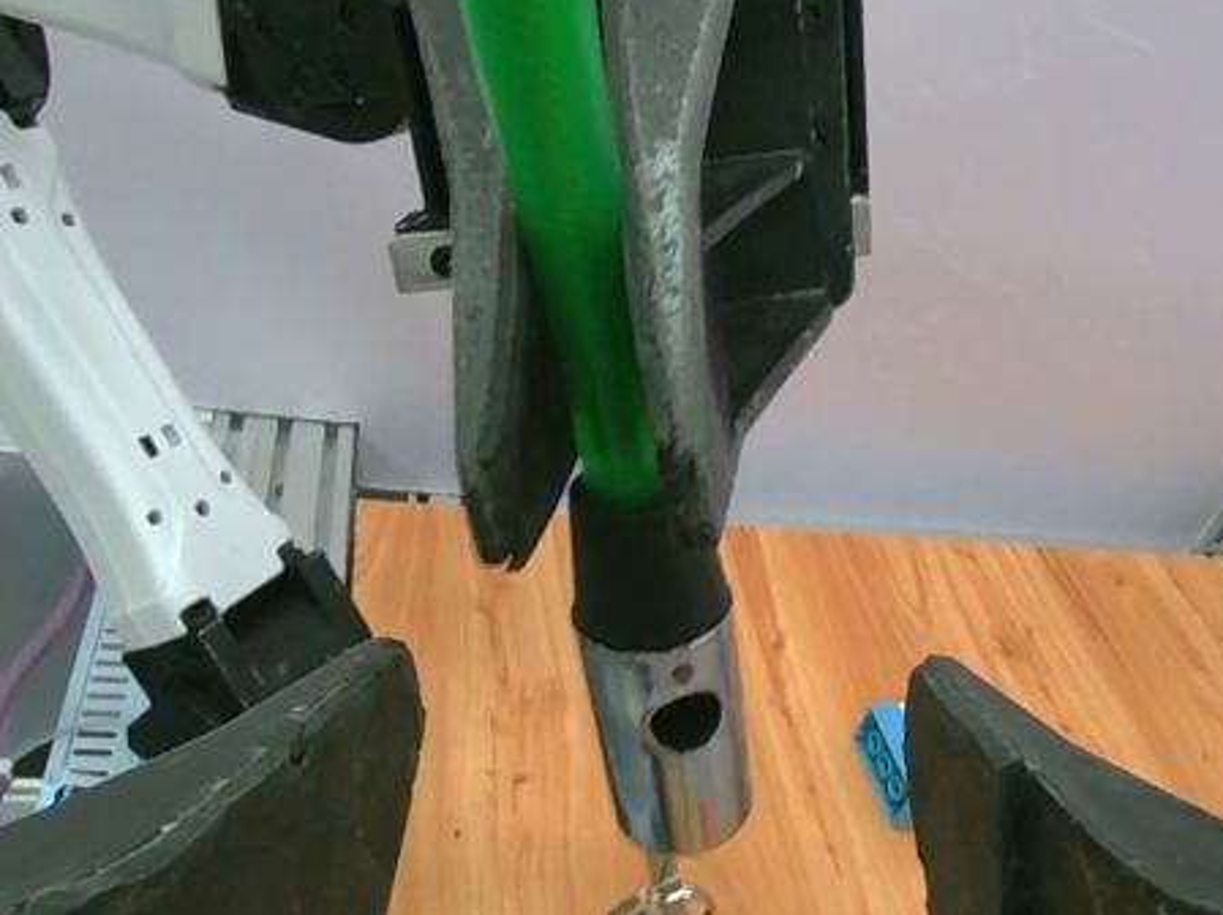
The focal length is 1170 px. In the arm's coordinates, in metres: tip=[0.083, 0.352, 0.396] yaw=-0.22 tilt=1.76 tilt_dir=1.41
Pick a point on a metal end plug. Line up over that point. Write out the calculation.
Metal end plug: pixel (668, 725)
Spot straight below the gripper: (660, 670)
Gap right in the picture ≈ 0.002 m
Gap up in the picture ≈ -0.002 m
Picture right, in the arm's axes = (cos(yaw), sin(yaw)) = (cos(-0.22), sin(-0.22)) = (0.976, -0.218)
Picture up, in the arm's axes = (-sin(yaw), cos(yaw)) = (0.218, 0.976)
Move = gap right × picture right + gap up × picture up = 0.002 × (0.976, -0.218) + (-0.002) × (0.218, 0.976) = (0.002, -0.002) m
Target = tip + move = (0.083, 0.352) + (0.002, -0.002) = (0.085, 0.350) m
Length of the move = √(0.002² + (-0.002)²) = 0.003 m
Already lined up (within 0.02 m)? 0.003 < 0.02, so yes
